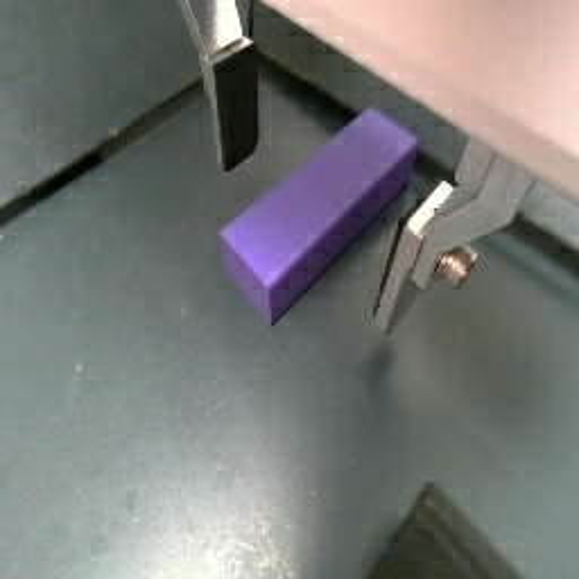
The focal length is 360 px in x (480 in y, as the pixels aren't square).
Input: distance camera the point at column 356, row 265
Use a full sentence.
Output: Looking through the camera, the point at column 356, row 265 is about 16.5 centimeters away.
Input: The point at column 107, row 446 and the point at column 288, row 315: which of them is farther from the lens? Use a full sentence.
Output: Of the point at column 107, row 446 and the point at column 288, row 315, the one sitting further away is the point at column 288, row 315.
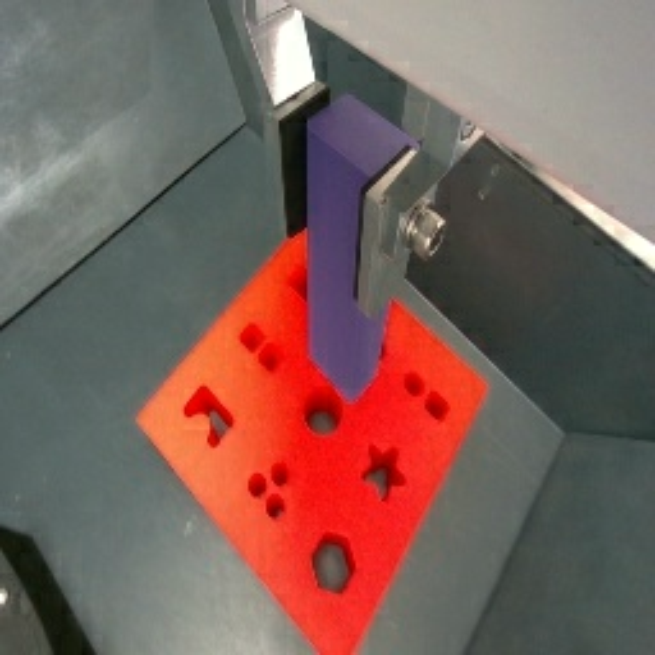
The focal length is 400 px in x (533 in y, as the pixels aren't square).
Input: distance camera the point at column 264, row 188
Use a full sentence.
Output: Looking through the camera, the point at column 264, row 188 is about 52.1 centimeters away.
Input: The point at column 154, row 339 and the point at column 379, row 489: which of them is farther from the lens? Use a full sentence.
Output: Of the point at column 154, row 339 and the point at column 379, row 489, the one sitting further away is the point at column 154, row 339.
